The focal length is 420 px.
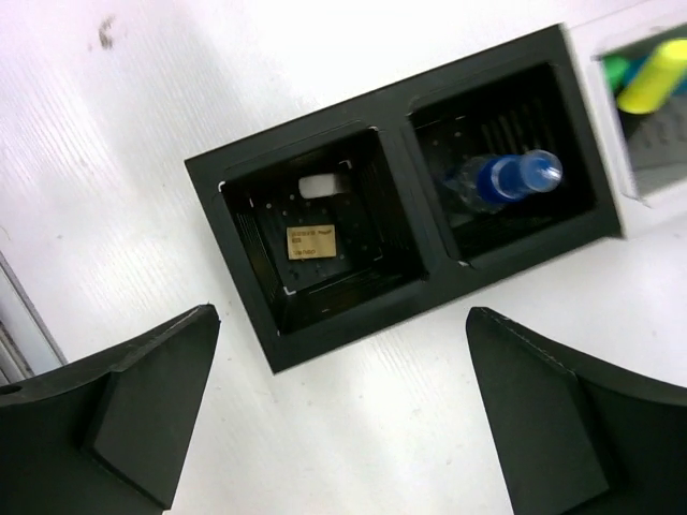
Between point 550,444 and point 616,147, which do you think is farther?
point 616,147

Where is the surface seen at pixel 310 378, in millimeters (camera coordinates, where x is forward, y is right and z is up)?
(330, -23, -96)

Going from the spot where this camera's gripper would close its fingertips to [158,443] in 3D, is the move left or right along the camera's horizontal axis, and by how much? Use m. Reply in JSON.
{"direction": "left", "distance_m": 0.045}

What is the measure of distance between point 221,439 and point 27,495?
288mm

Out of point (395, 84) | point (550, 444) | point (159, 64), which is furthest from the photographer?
point (159, 64)

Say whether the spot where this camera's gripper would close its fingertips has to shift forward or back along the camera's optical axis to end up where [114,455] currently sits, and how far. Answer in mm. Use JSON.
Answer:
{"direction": "back", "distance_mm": 65}

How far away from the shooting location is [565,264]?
343 mm

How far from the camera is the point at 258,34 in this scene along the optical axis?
0.306 metres

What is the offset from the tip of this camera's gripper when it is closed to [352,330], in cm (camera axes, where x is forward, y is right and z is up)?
(5.1, 0.6, -1.5)

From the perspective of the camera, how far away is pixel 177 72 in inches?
11.92

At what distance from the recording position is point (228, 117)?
12.15 inches

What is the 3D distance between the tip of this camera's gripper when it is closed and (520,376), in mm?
64

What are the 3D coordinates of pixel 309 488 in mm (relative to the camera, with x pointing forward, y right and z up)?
(338, -24, -187)

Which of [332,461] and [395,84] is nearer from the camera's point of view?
[395,84]

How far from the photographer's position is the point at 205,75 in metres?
0.305

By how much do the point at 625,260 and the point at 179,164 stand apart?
1.191 ft

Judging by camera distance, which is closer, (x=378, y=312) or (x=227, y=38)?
(x=378, y=312)

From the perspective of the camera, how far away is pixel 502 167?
0.195 meters

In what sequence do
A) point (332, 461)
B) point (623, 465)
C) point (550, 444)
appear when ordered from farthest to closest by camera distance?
point (332, 461) → point (550, 444) → point (623, 465)

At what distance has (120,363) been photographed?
9.1 cm

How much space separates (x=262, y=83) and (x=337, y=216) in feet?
0.370

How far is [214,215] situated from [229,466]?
23.4 cm

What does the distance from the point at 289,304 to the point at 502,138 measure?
0.171m

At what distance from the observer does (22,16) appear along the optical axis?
29.0 cm

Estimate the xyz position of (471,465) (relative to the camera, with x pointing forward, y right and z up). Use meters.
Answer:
(0.349, 0.110, -0.174)

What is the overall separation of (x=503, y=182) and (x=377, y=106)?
0.067 meters

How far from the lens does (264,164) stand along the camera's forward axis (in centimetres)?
18.8
